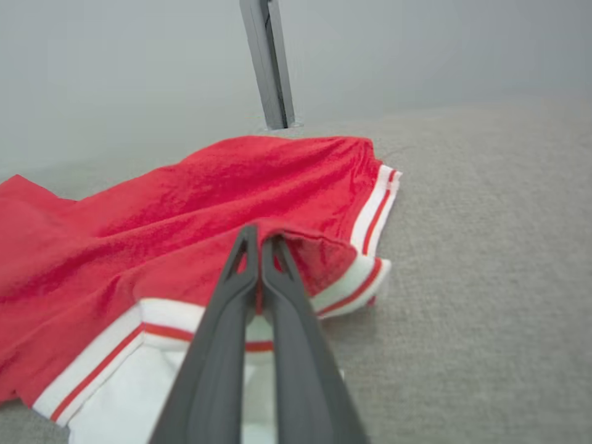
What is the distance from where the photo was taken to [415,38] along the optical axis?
547mm

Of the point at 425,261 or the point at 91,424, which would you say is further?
the point at 425,261

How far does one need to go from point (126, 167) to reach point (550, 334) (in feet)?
1.295

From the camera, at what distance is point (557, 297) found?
15.3 centimetres

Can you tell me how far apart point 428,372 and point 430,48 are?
59.2cm

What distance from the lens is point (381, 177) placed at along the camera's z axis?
22.0cm

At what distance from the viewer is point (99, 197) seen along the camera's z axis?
0.765 ft

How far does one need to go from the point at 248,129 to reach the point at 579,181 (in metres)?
0.575

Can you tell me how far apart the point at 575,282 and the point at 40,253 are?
317 mm

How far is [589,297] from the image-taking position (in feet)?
0.497

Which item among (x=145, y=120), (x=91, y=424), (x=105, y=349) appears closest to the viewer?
(x=91, y=424)

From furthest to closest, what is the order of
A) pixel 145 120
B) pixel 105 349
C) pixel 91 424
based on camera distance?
pixel 145 120, pixel 105 349, pixel 91 424

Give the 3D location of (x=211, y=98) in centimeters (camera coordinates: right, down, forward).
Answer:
(-18.4, -26.9, 63.7)

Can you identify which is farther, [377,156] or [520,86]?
[520,86]

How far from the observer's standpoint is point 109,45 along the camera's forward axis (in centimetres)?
57.5

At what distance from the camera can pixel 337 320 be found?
0.512 ft

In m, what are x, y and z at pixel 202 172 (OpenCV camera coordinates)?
(-0.070, -0.037, 0.220)

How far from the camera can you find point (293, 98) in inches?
24.90

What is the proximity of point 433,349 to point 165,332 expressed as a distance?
128 mm

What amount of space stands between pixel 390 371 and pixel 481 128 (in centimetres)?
24.7

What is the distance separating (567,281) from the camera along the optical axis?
0.159 m

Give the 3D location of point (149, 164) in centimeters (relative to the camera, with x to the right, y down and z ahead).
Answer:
(-17.1, -6.8, 33.6)

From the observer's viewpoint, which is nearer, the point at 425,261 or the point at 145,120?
the point at 425,261
